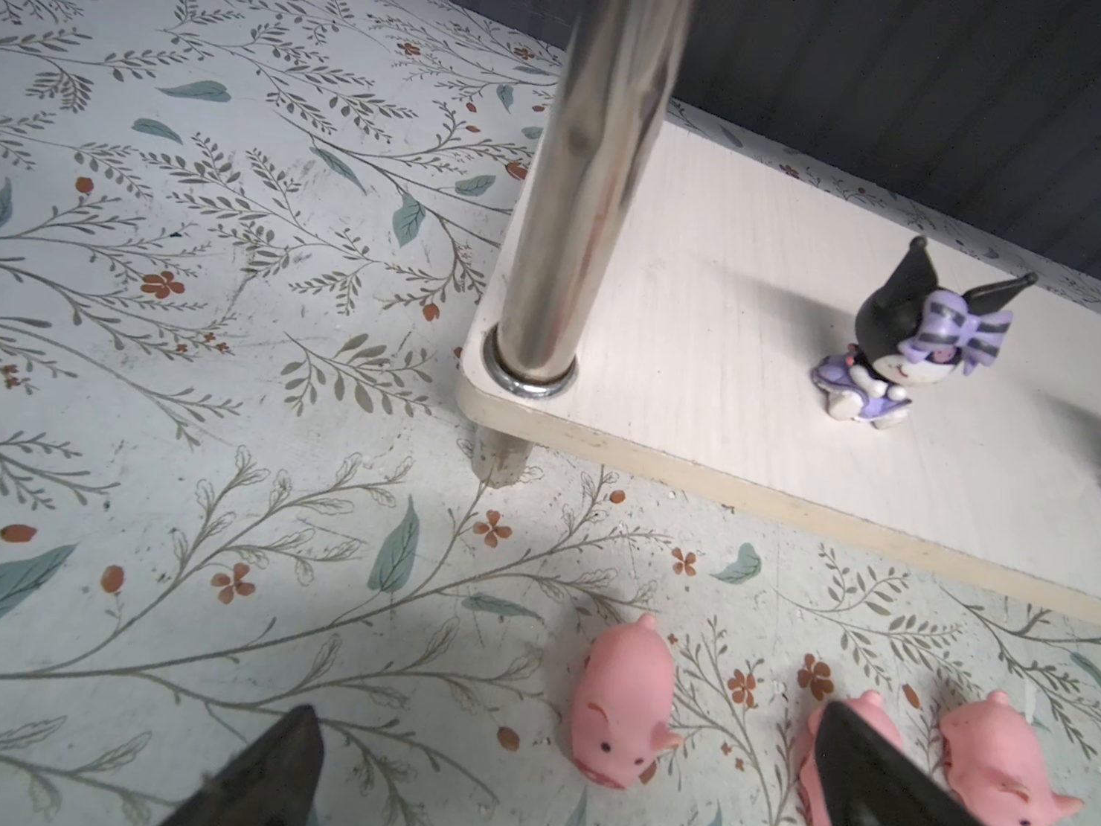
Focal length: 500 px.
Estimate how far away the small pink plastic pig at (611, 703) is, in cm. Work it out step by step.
Actual size ≈ 3.3 cm
Edges: (572, 708), (673, 697)
Size in the image = √((673 − 572)² + (708 − 697)²) = 102 px
Depth = focal length × actual size ÷ size in the image = 500 × 3.3 ÷ 102 = 16.2 cm
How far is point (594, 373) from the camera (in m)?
0.165
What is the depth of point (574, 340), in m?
0.144
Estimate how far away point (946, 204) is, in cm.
51.0
